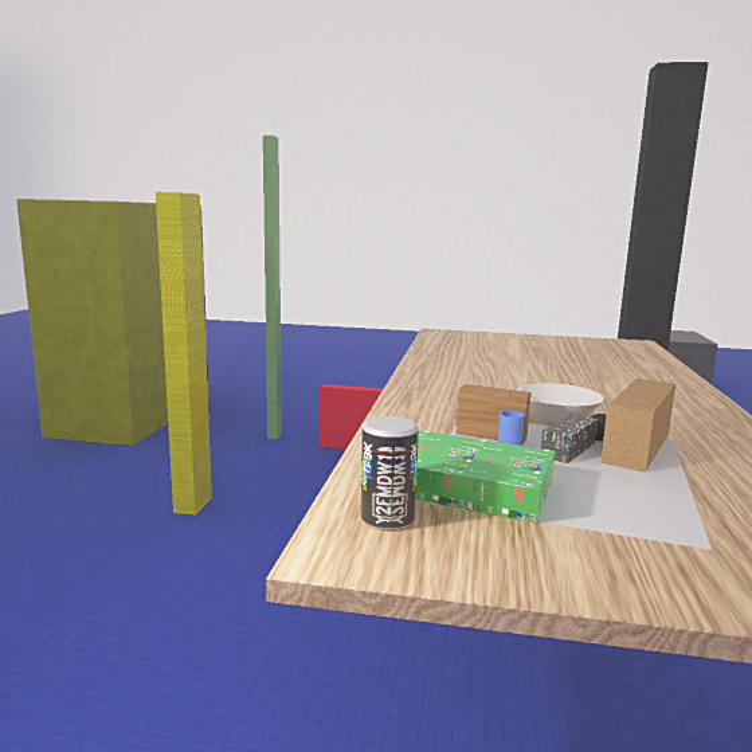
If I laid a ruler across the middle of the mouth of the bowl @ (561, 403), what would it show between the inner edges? 148 mm.
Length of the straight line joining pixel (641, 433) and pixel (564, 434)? 107 mm.
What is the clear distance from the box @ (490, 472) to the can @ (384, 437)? 33 mm.
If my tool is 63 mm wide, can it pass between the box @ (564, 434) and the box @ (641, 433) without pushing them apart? Nope.
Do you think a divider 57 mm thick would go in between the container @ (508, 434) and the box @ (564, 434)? Nope.
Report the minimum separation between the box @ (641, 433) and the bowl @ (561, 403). 49 mm.
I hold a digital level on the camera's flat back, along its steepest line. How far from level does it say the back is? 76°.
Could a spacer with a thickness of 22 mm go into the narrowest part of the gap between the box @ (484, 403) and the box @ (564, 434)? Yep.
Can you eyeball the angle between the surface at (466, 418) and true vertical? 0°.
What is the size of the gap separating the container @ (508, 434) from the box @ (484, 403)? 13 mm.
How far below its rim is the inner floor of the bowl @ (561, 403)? 40 mm.
